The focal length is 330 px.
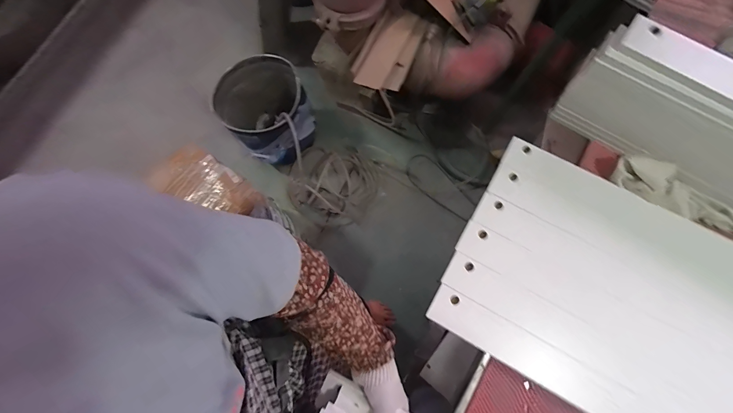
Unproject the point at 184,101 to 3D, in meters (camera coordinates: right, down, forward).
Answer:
(-0.874, -0.503, 1.569)

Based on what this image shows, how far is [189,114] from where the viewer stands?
157.6 cm

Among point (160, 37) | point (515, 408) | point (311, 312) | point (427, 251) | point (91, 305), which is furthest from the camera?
point (160, 37)

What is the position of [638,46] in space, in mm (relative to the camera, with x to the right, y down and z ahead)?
(368, -216, 442)

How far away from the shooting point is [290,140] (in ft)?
4.352

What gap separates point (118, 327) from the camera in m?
0.157

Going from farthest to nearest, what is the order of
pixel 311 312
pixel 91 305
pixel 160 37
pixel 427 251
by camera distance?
pixel 160 37
pixel 427 251
pixel 311 312
pixel 91 305

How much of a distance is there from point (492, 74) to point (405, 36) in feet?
1.037

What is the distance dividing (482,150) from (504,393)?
3.161 feet

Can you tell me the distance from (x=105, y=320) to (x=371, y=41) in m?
1.041

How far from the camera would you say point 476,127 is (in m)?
1.299

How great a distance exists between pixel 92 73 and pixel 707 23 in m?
2.175

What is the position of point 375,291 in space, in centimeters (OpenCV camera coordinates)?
(3.4, 32.5, 125.2)

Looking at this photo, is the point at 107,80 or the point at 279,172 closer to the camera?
the point at 279,172

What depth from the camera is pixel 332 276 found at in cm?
42.8

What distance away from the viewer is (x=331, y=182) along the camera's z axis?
131.3 centimetres

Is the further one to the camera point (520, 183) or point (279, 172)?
point (279, 172)

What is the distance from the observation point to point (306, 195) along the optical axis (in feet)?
4.222

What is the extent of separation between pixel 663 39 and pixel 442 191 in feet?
2.905

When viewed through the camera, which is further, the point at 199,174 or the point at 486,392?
the point at 199,174

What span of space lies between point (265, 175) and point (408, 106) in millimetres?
668

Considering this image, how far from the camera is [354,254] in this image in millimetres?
1292

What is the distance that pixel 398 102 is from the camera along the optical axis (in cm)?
137.3
